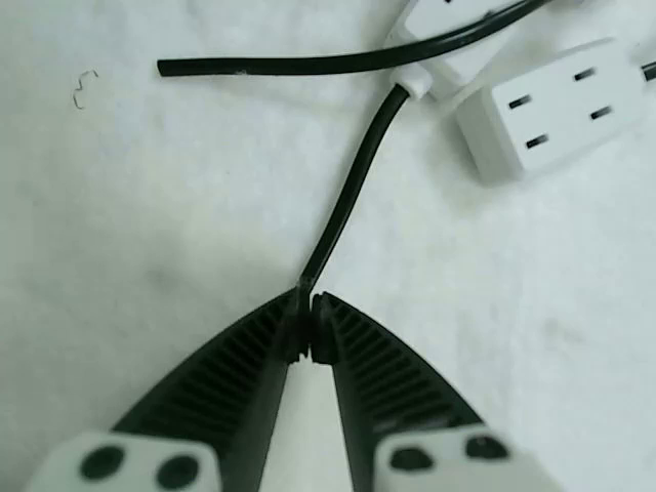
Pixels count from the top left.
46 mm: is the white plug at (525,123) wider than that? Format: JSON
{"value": false}
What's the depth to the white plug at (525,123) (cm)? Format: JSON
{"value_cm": 12.7}
